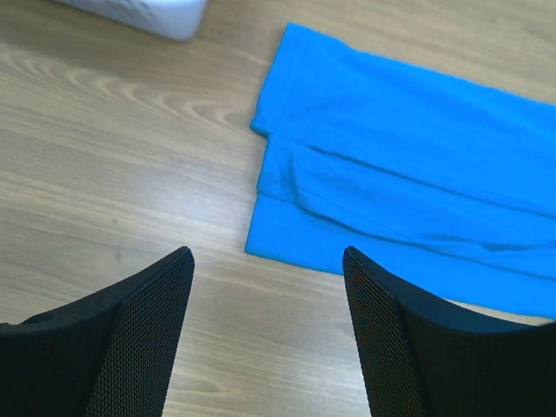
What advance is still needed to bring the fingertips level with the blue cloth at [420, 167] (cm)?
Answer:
13.6 cm.
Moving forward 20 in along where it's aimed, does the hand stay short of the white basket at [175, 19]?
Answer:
No.
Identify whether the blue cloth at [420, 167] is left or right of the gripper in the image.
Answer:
Right.
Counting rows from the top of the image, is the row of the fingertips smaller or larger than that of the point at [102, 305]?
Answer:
Smaller.
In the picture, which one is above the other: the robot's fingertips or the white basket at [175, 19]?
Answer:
The white basket at [175, 19].
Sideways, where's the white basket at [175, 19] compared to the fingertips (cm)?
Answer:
Left 6.7 cm.
